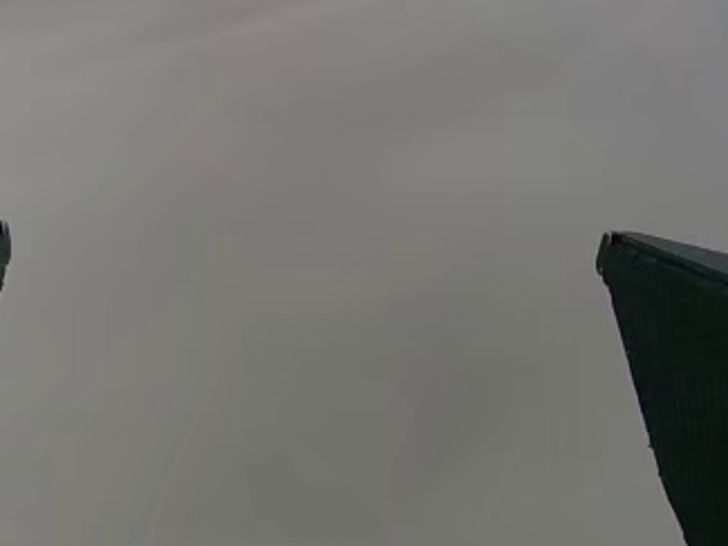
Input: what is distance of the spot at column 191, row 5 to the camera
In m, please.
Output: 0.259
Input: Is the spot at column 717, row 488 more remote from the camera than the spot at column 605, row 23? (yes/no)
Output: No.
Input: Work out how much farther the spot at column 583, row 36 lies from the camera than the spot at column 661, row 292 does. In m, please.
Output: 0.148
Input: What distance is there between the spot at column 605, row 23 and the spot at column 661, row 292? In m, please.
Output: 0.172
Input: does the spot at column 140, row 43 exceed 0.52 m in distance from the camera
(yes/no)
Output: No.
